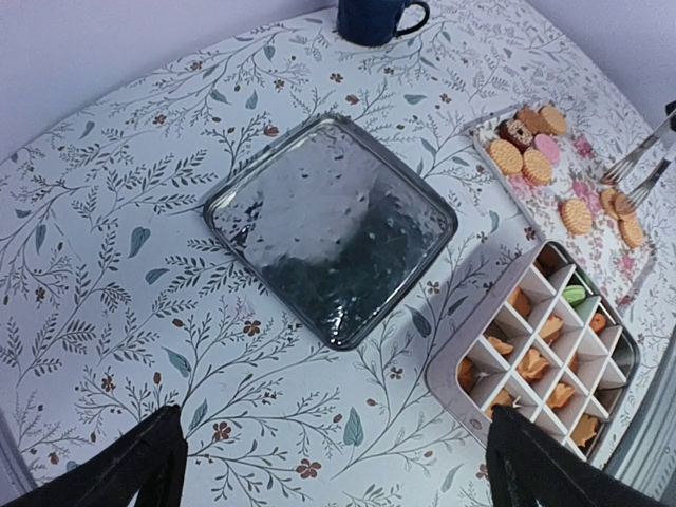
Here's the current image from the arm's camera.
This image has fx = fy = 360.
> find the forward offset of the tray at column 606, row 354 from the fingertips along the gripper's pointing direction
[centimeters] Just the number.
14.2
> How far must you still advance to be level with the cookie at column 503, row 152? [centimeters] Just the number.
33.5
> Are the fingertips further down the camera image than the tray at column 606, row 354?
yes
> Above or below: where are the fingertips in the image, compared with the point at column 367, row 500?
above
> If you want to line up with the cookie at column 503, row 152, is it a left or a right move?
right
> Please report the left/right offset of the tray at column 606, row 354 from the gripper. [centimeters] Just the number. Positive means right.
+26.6
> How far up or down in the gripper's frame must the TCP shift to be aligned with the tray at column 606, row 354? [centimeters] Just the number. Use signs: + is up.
-12.5
